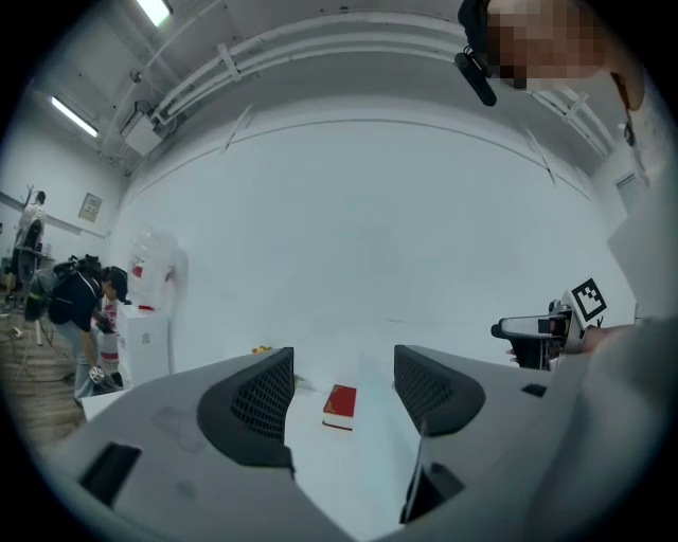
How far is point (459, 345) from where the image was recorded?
47.8 cm

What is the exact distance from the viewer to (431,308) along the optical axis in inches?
20.65

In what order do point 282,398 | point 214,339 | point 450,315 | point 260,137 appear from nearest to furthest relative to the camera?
point 282,398
point 450,315
point 214,339
point 260,137

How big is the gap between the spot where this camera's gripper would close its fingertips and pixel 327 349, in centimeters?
50.3

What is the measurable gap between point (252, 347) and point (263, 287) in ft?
0.86

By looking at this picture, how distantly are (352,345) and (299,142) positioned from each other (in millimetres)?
1091

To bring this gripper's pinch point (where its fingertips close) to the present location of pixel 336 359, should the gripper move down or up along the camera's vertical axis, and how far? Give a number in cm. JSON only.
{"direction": "down", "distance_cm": 27.4}

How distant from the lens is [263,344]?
58.2 centimetres

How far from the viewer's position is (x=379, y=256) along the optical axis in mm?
590

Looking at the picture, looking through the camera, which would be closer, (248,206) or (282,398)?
(282,398)

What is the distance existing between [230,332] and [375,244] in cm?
74.2

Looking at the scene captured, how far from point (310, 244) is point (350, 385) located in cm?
56.6

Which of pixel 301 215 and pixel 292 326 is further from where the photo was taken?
pixel 301 215

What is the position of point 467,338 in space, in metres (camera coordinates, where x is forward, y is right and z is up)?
(0.478, 0.466, -0.256)

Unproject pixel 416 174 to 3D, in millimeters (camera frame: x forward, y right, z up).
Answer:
(640, 347, 444)

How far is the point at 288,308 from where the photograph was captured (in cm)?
59.8

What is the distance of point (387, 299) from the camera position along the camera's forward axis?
55.6 cm

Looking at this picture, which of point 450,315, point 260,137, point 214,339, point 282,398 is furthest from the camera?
point 260,137

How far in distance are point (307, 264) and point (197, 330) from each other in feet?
2.32

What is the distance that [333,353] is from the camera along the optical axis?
21.33 inches

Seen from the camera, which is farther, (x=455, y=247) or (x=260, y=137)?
(x=260, y=137)

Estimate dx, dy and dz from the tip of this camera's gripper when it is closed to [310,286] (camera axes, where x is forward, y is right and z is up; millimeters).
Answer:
(494, -127, -12)

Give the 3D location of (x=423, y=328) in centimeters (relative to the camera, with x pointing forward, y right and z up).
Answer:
(51.5, 28.8, -21.1)

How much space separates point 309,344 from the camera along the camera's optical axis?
559 mm

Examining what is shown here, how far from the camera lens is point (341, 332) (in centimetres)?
55.3

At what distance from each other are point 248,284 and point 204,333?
38.1cm

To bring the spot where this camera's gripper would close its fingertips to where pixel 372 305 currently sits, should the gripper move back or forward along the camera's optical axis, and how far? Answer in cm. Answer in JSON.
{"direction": "forward", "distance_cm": 44.8}
